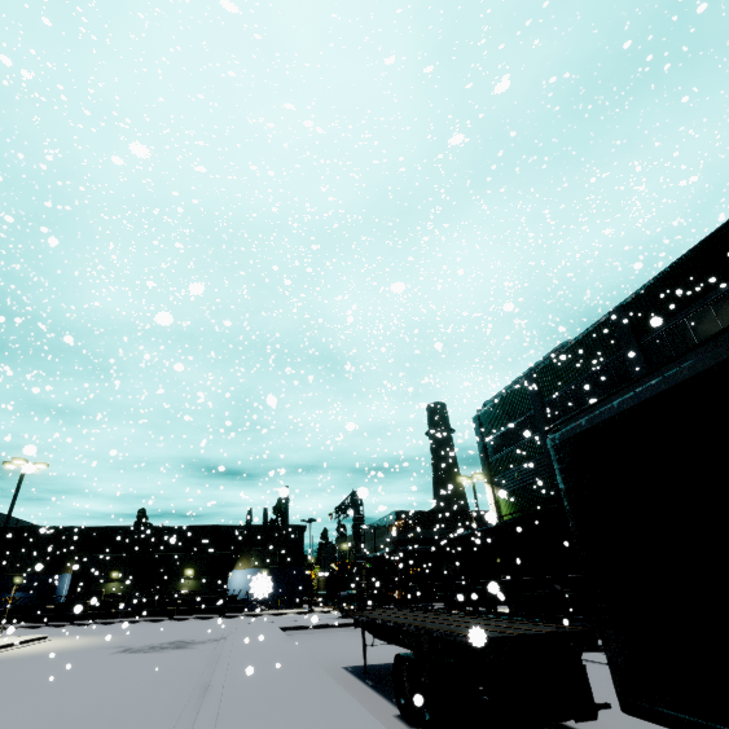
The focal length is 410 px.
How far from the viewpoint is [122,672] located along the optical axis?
1315cm

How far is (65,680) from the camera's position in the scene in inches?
480

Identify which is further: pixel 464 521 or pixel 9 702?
pixel 464 521

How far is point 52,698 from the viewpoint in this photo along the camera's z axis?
32.6 ft

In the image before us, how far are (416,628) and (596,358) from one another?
21.1m

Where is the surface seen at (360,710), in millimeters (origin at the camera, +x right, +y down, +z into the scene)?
(-75, 6009, 7107)

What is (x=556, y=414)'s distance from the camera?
27.6 metres

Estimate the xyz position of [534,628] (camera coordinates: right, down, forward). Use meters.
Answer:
(2.89, 4.54, 7.16)

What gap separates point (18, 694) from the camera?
10.5 meters

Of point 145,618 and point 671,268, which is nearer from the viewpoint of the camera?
point 671,268

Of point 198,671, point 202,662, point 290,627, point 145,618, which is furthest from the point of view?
point 145,618

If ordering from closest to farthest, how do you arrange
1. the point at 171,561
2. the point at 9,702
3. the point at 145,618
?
1. the point at 9,702
2. the point at 145,618
3. the point at 171,561

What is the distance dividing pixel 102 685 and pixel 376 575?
43.6m

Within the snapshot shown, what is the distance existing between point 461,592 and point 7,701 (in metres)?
23.9

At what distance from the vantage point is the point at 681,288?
2003 cm

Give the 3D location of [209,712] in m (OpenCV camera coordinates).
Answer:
(-2.73, 6.13, 7.08)

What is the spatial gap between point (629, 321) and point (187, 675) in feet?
81.4

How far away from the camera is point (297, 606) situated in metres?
55.9

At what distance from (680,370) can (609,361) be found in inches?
894

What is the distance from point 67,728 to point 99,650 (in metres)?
15.2

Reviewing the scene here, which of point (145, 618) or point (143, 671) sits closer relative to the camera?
point (143, 671)

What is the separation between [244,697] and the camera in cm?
825

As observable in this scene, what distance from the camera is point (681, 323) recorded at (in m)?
20.0
